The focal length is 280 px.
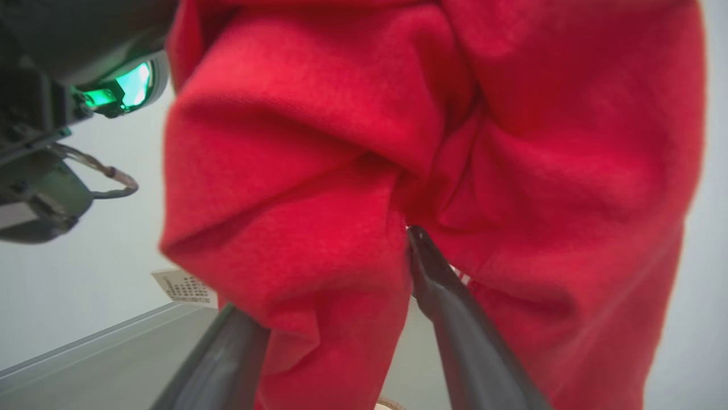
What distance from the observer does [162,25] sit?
0.09m

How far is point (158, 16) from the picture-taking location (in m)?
0.09

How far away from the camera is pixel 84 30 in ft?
0.25

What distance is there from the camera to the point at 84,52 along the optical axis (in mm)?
81

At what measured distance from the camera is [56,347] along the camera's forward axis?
22.55 inches

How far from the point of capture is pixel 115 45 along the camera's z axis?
0.281 ft

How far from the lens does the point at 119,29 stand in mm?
83
